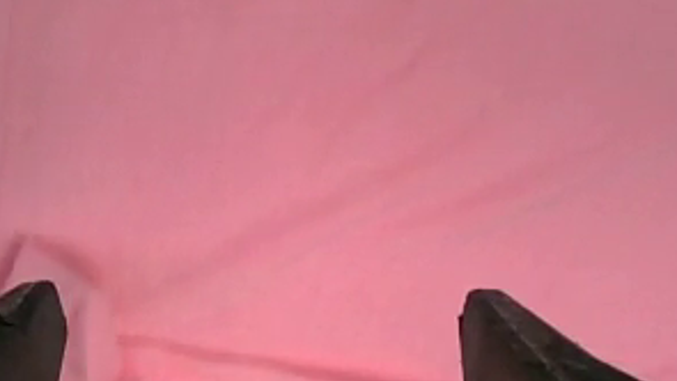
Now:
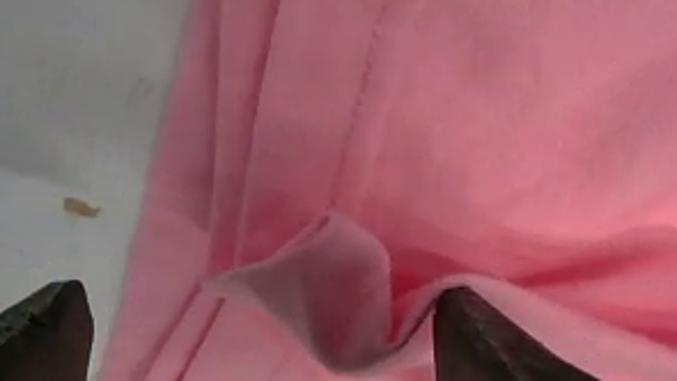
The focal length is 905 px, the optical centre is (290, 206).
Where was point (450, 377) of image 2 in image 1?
on the gripper
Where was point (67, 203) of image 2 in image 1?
out of view
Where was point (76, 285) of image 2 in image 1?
on the gripper
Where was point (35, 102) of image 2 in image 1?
out of view
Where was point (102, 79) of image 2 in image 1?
out of view
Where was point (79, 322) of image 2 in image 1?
on the gripper
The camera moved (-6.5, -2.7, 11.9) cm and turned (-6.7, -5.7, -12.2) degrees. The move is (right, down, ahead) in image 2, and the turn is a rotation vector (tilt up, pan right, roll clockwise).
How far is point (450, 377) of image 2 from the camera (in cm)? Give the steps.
In image 1: it moves with the camera, so can't triangulate
Depth by eye ≈ 13.3 cm
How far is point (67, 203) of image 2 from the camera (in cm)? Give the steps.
In image 1: out of view, so can't triangulate
Depth by eye ≈ 17.5 cm
